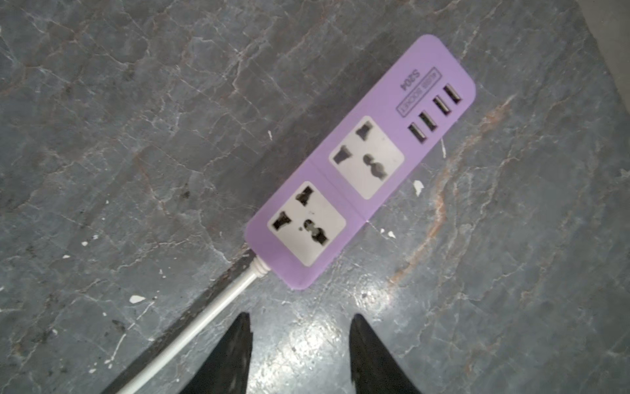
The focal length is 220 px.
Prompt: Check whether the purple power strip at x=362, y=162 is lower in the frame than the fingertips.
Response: No.

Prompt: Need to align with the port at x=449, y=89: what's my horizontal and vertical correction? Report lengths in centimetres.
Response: 9.5 centimetres to the right, 8.2 centimetres up.

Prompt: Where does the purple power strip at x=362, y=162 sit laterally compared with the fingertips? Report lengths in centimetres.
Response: 3.8 centimetres to the right.

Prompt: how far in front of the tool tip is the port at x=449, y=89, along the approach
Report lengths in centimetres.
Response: Around 8.9 centimetres.

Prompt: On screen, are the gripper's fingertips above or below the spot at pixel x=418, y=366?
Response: Above.

